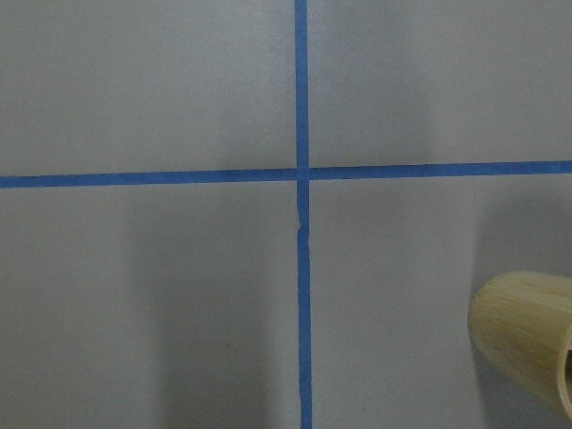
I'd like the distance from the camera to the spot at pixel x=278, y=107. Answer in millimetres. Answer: 358 mm.
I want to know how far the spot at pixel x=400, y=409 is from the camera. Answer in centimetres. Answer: 34.4 cm.
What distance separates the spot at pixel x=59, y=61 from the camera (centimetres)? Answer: 37.2 cm.
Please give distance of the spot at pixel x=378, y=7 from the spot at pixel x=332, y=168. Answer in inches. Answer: 5.4 in.
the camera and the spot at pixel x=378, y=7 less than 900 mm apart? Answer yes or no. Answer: Yes.
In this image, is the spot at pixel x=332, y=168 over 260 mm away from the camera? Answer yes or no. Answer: Yes.
